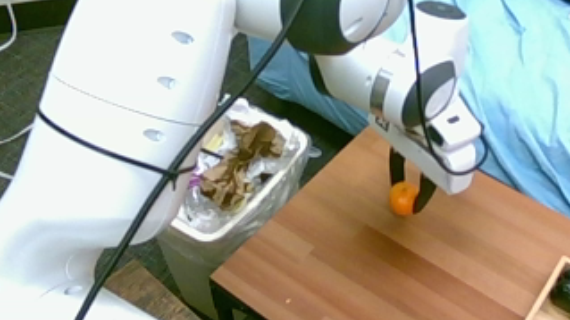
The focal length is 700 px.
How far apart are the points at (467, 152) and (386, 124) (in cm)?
15.4
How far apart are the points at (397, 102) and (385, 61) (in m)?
0.055
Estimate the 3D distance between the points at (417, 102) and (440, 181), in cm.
19.2
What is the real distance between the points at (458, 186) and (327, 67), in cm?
26.5
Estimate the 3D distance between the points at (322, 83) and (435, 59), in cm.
14.8
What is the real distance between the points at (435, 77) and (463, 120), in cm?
13.8
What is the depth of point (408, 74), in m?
0.860
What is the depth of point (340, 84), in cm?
90.5
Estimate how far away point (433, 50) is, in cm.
88.1
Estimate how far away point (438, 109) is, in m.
0.899
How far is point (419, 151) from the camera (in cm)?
103.7
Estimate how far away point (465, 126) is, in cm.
97.4
